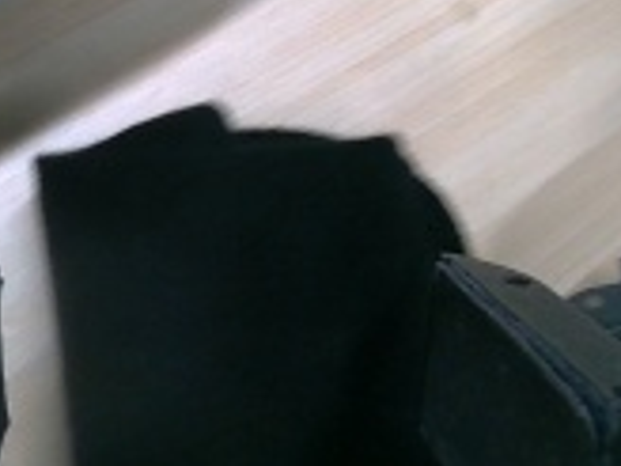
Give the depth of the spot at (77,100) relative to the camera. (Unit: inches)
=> roughly 6.4 inches
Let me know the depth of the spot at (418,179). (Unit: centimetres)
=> roughly 18.5 centimetres
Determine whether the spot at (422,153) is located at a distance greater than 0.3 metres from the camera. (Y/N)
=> N
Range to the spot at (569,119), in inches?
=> roughly 8.2 inches
